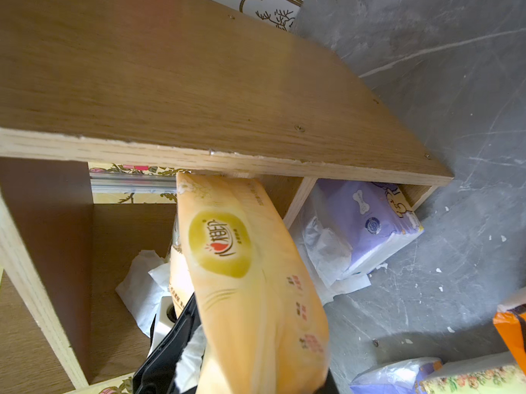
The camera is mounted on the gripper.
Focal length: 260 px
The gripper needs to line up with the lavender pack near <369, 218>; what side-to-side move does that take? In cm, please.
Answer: Something like 7.5 centimeters right.
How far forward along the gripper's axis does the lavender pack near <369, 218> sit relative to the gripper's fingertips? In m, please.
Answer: Around 0.156 meters forward.
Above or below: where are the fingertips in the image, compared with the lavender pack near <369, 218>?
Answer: The fingertips appear below the lavender pack near <369, 218> in the image.
